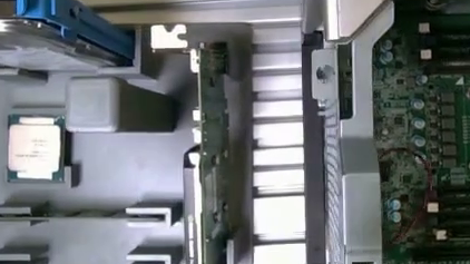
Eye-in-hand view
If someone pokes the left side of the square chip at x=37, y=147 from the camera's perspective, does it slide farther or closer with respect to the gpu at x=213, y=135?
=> closer
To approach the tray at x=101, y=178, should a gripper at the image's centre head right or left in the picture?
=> left
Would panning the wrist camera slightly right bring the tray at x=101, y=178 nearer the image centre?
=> no
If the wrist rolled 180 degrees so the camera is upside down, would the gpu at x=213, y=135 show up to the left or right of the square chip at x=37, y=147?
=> left
